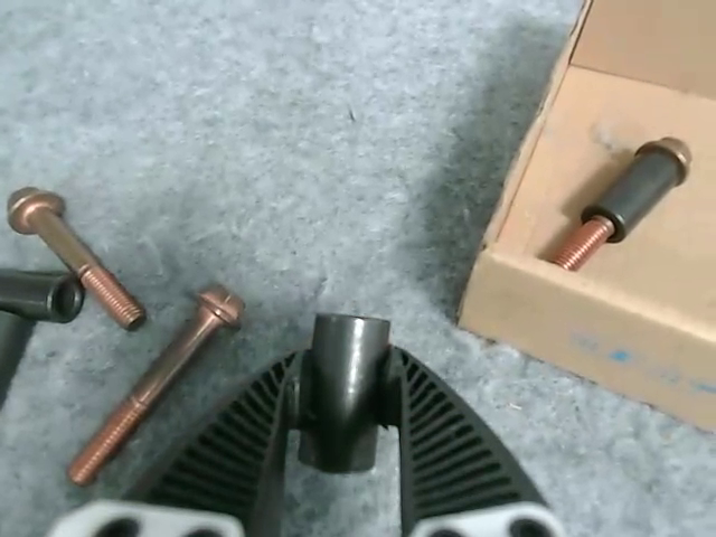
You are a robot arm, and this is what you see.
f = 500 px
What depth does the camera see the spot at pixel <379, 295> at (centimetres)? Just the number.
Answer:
18.3
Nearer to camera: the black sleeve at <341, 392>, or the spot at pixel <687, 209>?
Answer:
black sleeve at <341, 392>
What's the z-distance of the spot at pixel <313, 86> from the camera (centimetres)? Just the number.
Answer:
23.6
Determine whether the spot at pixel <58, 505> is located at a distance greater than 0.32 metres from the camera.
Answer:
no
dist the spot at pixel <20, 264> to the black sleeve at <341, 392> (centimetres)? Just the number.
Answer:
15.2
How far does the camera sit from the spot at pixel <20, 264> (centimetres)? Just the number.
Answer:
19.6
